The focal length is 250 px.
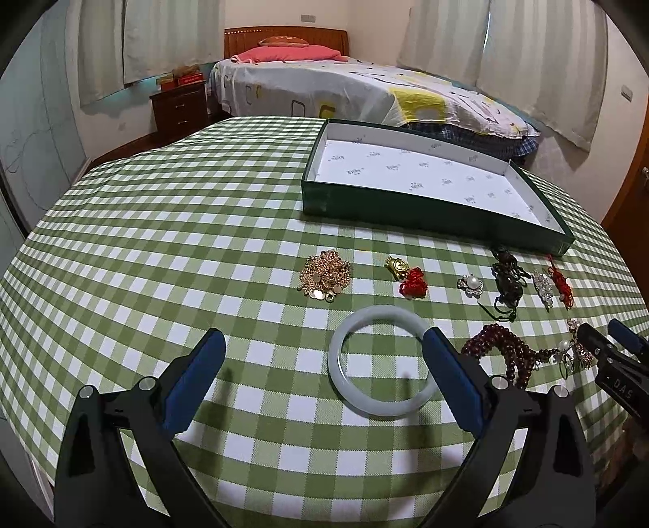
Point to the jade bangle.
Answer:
[381, 366]

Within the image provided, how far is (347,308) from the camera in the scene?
16.0 cm

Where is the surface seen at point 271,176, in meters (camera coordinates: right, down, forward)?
(-0.060, -0.098, 0.269)

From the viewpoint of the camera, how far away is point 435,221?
0.680 ft

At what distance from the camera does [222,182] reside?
0.258 meters

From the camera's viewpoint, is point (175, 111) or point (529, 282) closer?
point (529, 282)

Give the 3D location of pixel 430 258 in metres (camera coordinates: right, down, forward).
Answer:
(0.088, -0.003, 0.195)

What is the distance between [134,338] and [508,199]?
452 millimetres

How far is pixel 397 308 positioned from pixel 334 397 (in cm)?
6.8

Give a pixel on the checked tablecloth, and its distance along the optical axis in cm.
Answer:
(162, 228), 20.2 cm

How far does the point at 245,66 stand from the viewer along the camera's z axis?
3.579 ft

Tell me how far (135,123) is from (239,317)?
2495mm

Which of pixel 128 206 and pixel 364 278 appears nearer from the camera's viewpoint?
pixel 364 278

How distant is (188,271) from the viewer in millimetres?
171

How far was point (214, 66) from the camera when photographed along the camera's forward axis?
150.5 centimetres

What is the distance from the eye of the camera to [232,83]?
1.218m

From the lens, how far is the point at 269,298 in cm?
16.1

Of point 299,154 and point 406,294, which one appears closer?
point 406,294

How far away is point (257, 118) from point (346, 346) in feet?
1.755
